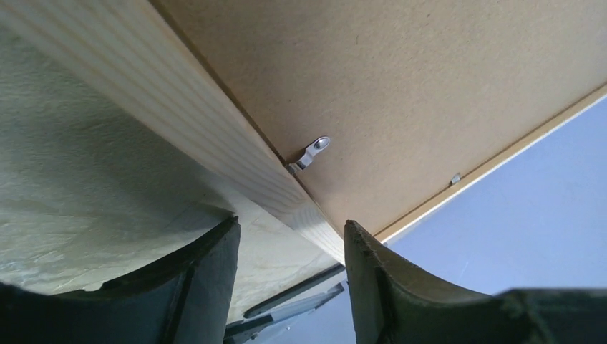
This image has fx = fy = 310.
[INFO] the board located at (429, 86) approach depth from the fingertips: 2.5 centimeters
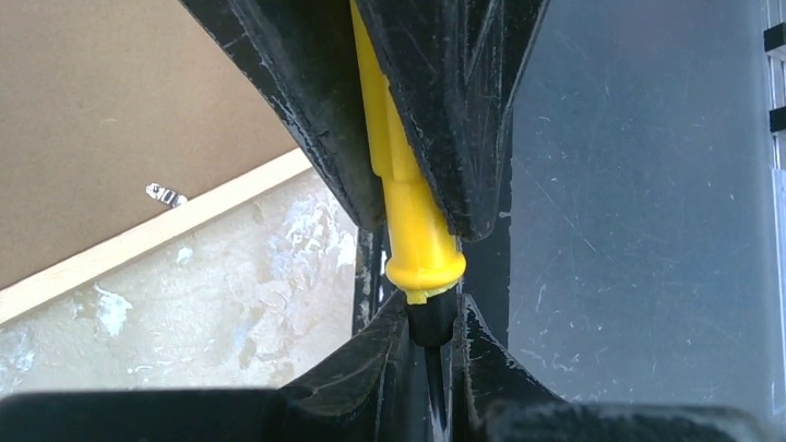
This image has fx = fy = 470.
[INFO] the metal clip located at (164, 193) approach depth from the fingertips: 12.2 centimeters
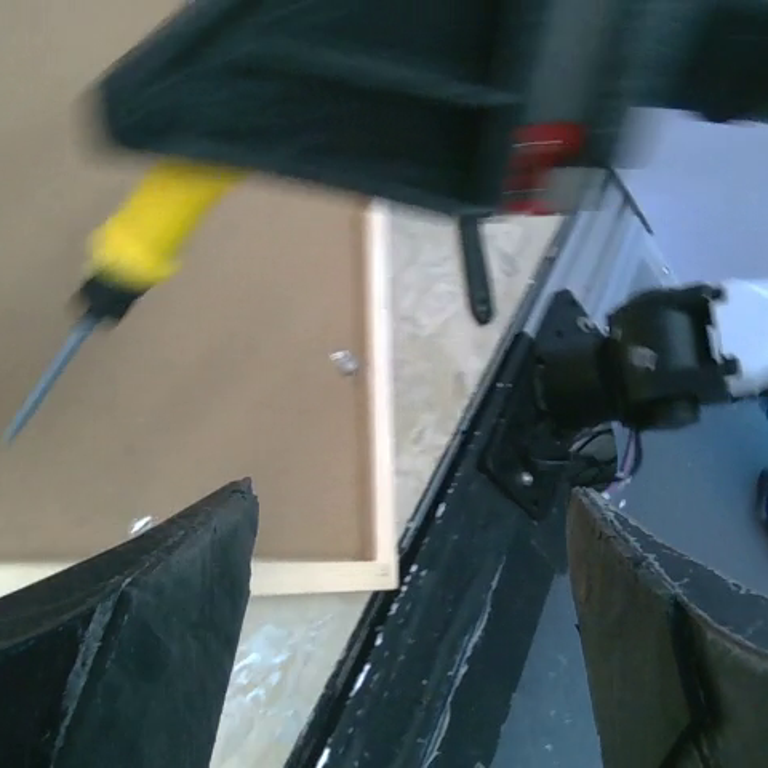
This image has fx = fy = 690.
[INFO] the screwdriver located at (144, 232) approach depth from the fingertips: 4.8 centimeters
